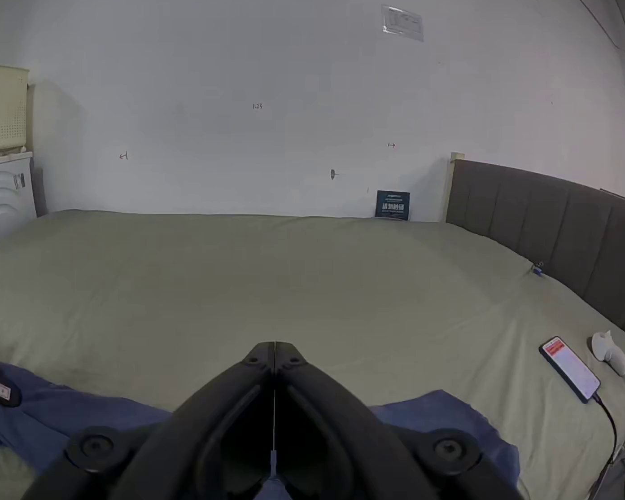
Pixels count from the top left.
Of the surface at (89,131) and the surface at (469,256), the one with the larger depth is the surface at (89,131).
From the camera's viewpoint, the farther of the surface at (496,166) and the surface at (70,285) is the surface at (496,166).
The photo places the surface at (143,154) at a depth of nine hundred twelve millimetres.
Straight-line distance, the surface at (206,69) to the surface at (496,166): one thousand two hundred forty-one millimetres.
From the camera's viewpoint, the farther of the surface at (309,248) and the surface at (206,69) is the surface at (206,69).
